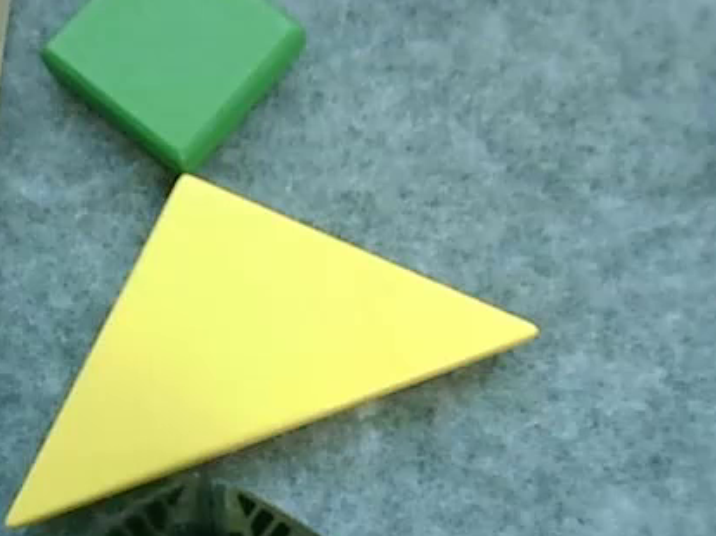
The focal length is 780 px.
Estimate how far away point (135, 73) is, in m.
0.139
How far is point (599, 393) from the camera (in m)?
0.141
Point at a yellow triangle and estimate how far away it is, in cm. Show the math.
Location: (253, 325)
Edge pixels: (179, 178), (274, 434)
Apparent size = sqrt((274 - 179)**2 + (434 - 178)**2) = 273 px
Real size ~ 4.8 cm
Distance from the camera = focal length * real size / apparent size = 780 * 4.8 / 273 = 13.7 cm
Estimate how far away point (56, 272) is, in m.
0.144
